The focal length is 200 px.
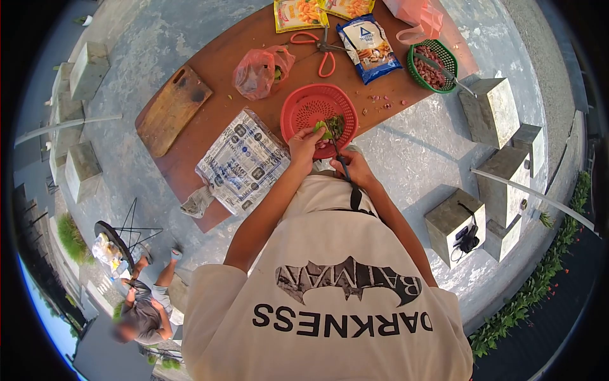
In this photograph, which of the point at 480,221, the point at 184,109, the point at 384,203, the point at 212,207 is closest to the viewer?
the point at 384,203

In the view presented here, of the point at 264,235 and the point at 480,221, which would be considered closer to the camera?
the point at 264,235

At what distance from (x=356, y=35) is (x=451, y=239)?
162.0 centimetres

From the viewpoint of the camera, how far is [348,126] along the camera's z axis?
59.8 cm

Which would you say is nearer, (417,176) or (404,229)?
(404,229)

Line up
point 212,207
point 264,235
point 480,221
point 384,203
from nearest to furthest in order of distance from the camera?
point 264,235
point 384,203
point 212,207
point 480,221

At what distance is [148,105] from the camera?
53.2cm

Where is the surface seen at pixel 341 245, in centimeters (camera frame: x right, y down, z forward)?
(5.2, 9.7, 31.7)

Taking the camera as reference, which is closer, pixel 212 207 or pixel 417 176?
pixel 212 207

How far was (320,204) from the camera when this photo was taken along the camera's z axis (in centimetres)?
40.8

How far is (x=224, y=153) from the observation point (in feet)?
2.084

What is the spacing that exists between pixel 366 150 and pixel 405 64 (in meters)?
0.896

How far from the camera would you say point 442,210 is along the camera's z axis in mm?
1505

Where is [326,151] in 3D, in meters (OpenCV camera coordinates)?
(0.053, -0.120, 0.634)

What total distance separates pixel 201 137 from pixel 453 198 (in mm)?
2021

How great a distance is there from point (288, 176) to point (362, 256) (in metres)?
0.236

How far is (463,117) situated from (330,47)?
1604 millimetres

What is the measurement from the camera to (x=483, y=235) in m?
1.296

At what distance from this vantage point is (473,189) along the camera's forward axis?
1.613 meters

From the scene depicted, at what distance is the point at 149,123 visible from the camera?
543mm

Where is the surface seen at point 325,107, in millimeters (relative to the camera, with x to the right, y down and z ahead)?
(51, -265, 609)

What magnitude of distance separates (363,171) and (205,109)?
1.875 feet

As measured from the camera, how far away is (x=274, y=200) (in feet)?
1.406
